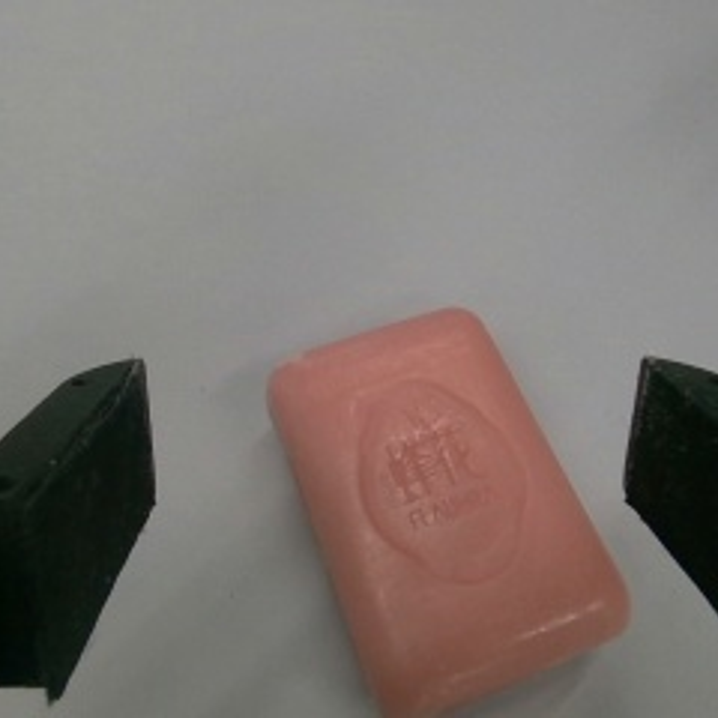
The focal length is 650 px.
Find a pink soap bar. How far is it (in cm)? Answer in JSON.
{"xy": [471, 566], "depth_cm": 12.3}
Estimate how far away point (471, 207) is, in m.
0.197
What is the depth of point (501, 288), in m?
0.184
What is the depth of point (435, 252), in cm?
18.9
